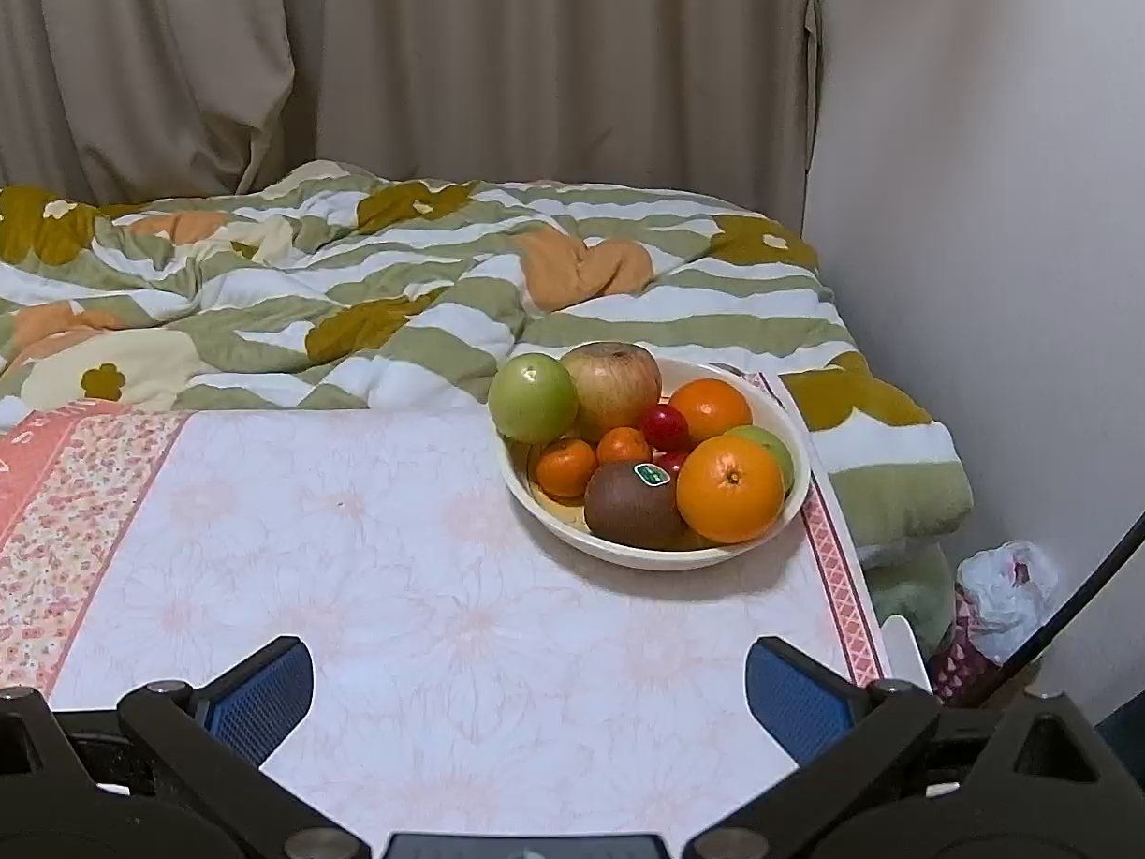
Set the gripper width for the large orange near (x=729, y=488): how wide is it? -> Maybe 2.3 inches.
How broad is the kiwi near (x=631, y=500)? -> It's about 2.0 inches across.
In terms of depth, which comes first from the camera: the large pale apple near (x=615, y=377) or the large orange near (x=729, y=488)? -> The large orange is nearer.
